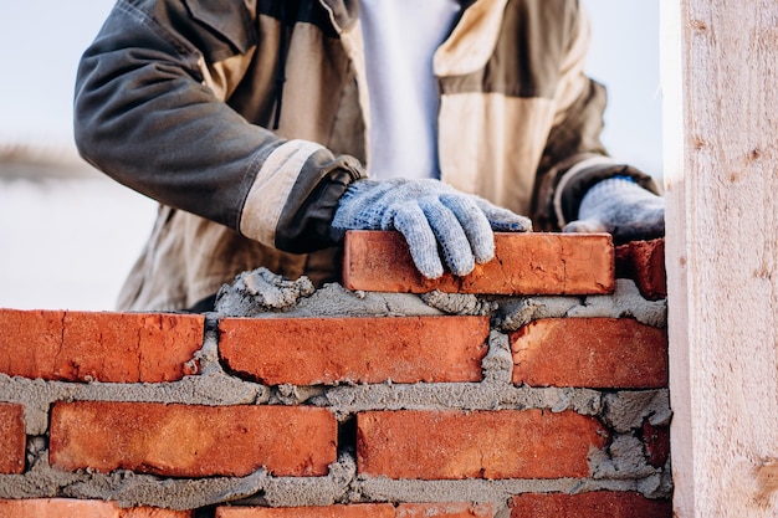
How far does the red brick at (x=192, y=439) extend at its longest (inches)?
9.9 inches

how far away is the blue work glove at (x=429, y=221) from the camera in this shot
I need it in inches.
44.4 inches

